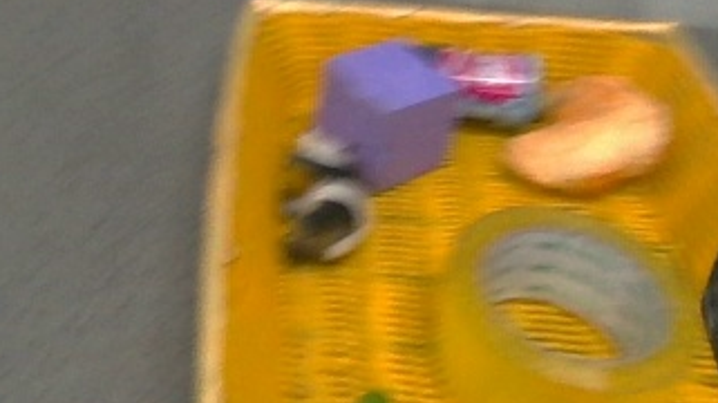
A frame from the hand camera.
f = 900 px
<question>In the camera's picture, would you move the gripper up or down to point at the yellow basket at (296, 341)?</question>
<answer>down</answer>
<question>If we only count the gripper's forward direction, how far is the yellow basket from the fingertips in cm? Leave out the unit.</question>
<answer>23.4</answer>
